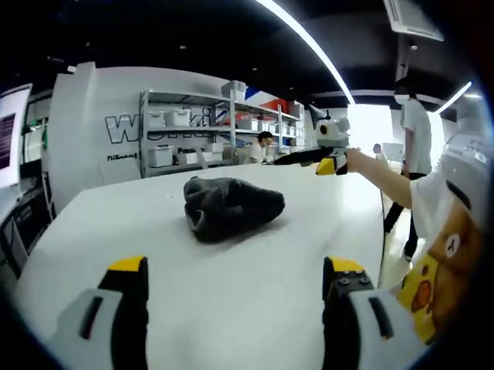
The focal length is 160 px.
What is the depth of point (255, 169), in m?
1.259
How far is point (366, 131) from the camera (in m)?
4.376
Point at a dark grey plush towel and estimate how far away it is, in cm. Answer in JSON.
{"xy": [225, 207], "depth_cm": 26.8}
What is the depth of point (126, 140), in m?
1.879
